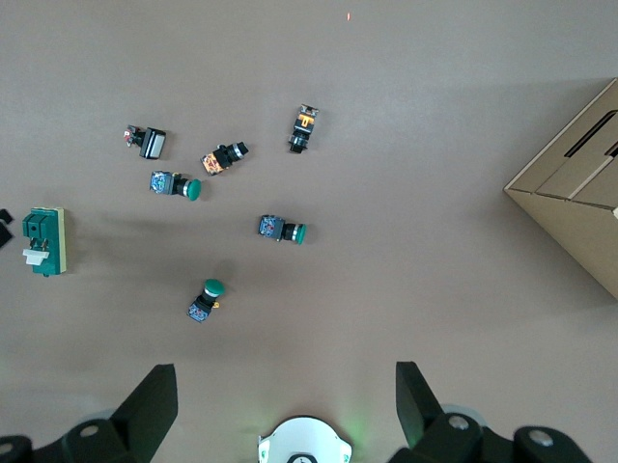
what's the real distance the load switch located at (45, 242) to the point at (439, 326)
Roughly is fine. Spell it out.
Seventy-three centimetres.
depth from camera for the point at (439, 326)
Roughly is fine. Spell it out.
Seventy centimetres.
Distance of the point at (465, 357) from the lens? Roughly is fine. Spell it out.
Seventy-one centimetres.
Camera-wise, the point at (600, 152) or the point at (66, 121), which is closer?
The point at (600, 152).
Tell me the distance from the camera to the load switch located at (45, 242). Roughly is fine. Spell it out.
Sixty-five centimetres.
